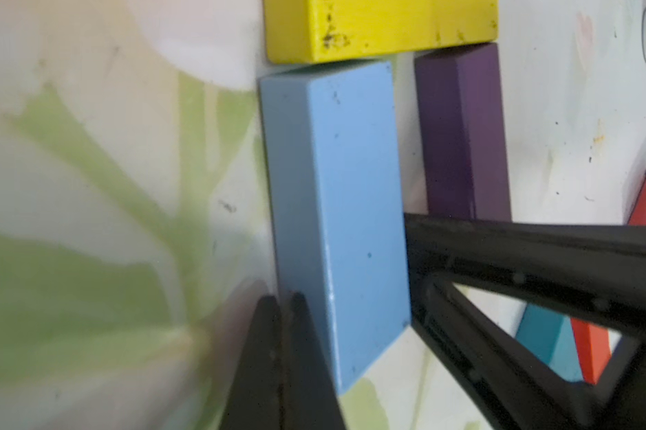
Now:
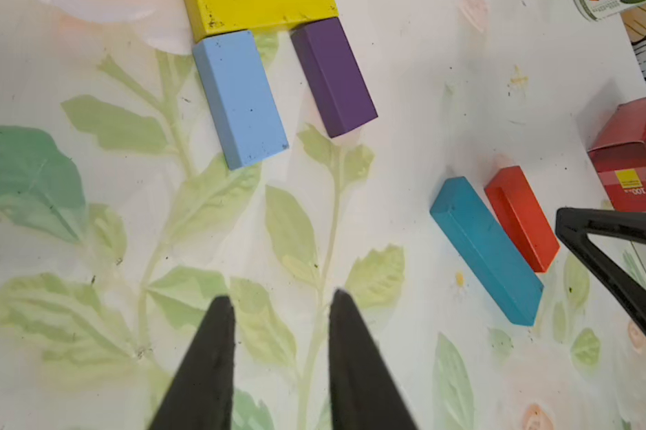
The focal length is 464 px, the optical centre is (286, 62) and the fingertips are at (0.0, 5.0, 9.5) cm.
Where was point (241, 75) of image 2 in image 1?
[364, 172]
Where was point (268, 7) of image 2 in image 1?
[420, 10]
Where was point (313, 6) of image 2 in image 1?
[474, 18]
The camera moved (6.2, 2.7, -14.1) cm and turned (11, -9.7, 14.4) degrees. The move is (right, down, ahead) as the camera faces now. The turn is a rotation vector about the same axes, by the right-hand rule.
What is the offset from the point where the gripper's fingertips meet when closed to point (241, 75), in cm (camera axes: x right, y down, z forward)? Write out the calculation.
In image 1: (364, 172)
Lens distortion: small
With the camera's turn undone = (364, 172) rotated by (-11, 9.7, -14.4) degrees = (496, 243)
Parallax in x = 496 - 241 = 255 px
Pixels from centre = 496 - 286 = 210 px
Depth = (focal length * move right - pixels from centre * move ahead) / parallax = (464 * 6.2 - 210 * (-14.1)) / 255 = (2876.8 - (-2961)) / 255 = 5837.8 / 255 = 22.9 cm
Right of the camera = (x - centre x) * depth / focal length = (241 - 286) * 22.9 / 464 = -2.2 cm
Down from the camera = (y - centre y) * depth / focal length = (75 - 62) * 22.9 / 464 = 0.6 cm
From the fingertips = (right, down, depth) - fingertips = (-2.2, 0.6, 22.9) - (0.0, 5.0, 9.5) = (-2.2, -4.4, 13.4) cm
Between the fingers? no
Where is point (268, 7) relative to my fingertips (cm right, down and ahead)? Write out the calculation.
In image 1: (420, 10)
Lens distortion: small
With the camera's turn undone = (420, 10) rotated by (-11, 9.7, -14.4) degrees = (501, 55)
Parallax in x = 501 - 268 = 233 px
Pixels from centre = 501 - 286 = 215 px
Depth = (focal length * move right - pixels from centre * move ahead) / parallax = (464 * 6.2 - 215 * (-14.1)) / 233 = (2876.8 - (-3031.5)) / 233 = 5908.3 / 233 = 25.4 cm
Right of the camera ~ -1.0 cm
Down from the camera ~ -2.8 cm
From the fingertips = (right, down, depth) - fingertips = (-1.0, -2.8, 25.4) - (0.0, 5.0, 9.5) = (-1.0, -7.8, 15.9) cm
Between the fingers? no
